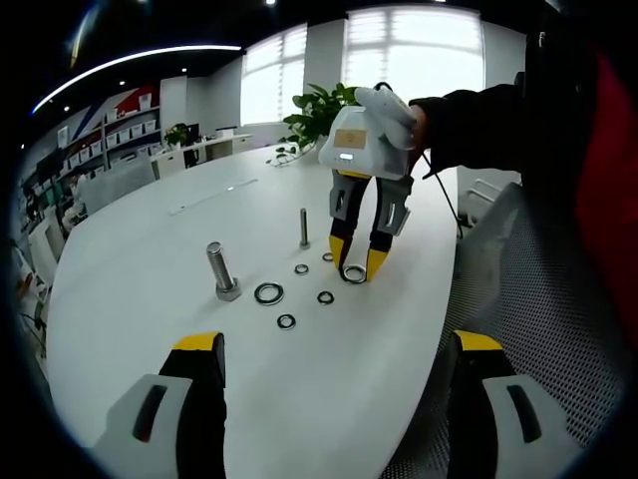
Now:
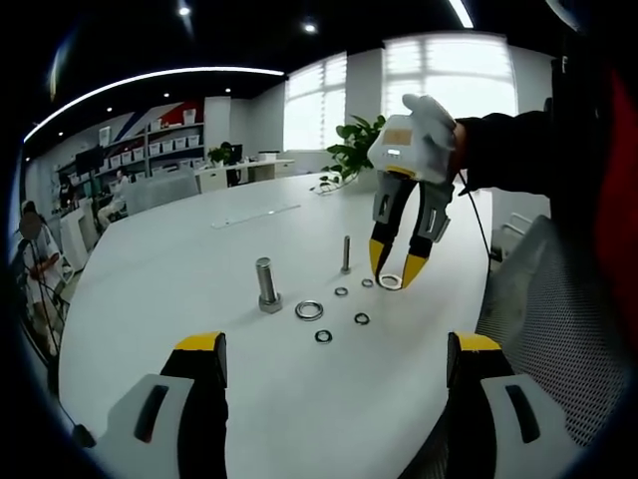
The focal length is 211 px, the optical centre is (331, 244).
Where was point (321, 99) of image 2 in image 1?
[279, 71]
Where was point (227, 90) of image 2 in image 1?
[183, 69]
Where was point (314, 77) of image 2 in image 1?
[272, 49]
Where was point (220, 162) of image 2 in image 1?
[177, 144]
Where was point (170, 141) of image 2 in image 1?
[127, 129]
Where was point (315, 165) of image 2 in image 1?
[273, 137]
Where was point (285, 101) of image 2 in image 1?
[242, 75]
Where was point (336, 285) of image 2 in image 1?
[296, 263]
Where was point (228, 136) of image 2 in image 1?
[185, 116]
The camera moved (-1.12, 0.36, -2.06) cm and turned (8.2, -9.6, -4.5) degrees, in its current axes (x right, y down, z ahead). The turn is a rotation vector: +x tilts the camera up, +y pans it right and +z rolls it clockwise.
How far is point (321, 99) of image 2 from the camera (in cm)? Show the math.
Match in image 1: (279, 71)
Lens distortion: too large to triangulate
Depth ≈ 325.3 cm
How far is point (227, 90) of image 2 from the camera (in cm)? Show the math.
Match in image 1: (183, 69)
Lens distortion: too large to triangulate
Depth ≈ 400.8 cm
